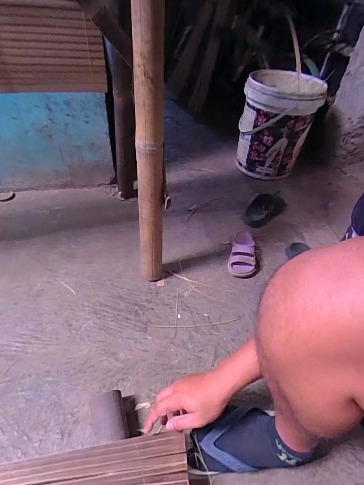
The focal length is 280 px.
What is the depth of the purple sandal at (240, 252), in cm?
91.5
